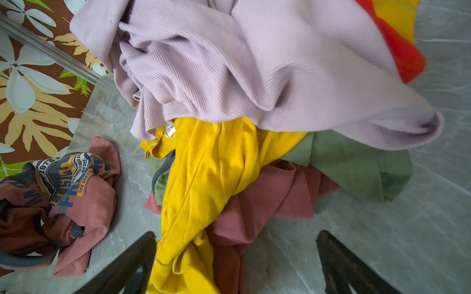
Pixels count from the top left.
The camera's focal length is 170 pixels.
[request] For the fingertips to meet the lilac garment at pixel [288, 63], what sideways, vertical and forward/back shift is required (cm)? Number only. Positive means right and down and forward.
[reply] +2.9, -8.5, +3.3
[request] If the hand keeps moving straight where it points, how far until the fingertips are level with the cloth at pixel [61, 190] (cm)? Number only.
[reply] 19.6
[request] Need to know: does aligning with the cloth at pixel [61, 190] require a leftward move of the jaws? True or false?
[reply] True
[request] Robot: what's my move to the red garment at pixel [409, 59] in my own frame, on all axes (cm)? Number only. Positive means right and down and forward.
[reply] +11.4, -8.7, +5.6
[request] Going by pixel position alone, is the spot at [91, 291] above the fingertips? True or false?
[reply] False
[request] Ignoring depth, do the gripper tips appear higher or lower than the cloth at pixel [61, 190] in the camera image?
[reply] Lower
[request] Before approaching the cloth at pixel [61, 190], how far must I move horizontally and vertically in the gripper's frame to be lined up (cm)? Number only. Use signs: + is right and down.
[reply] -34.1, +13.2
